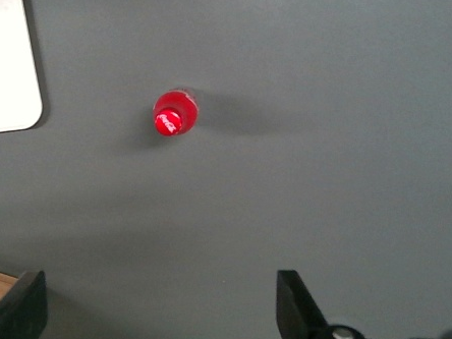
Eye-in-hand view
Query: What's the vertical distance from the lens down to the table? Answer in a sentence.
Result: The camera is 22.4 inches above the table.
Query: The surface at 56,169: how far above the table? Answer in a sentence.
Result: Measured up from the table, the surface at 56,169 is at 0.0 inches.
